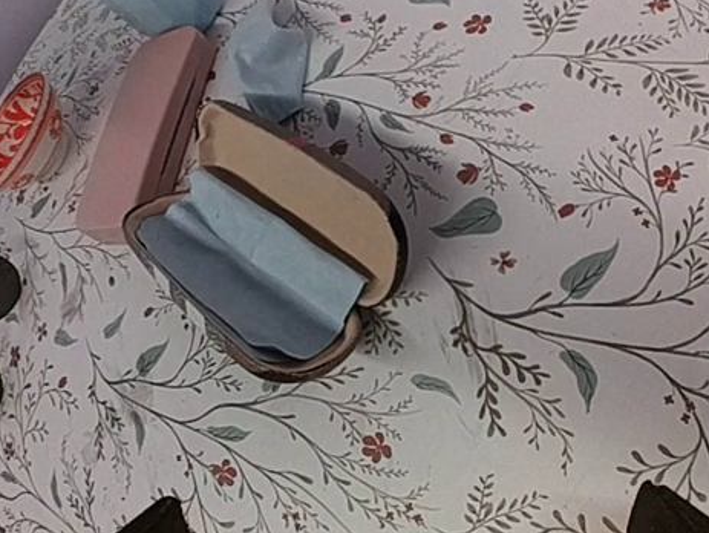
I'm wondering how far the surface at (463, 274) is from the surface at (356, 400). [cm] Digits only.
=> 7.7
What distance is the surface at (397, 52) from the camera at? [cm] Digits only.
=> 29.4
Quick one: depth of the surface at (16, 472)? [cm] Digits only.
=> 33.5
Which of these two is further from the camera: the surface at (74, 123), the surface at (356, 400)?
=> surface at (74, 123)
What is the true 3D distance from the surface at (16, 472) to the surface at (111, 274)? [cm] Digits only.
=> 18.5
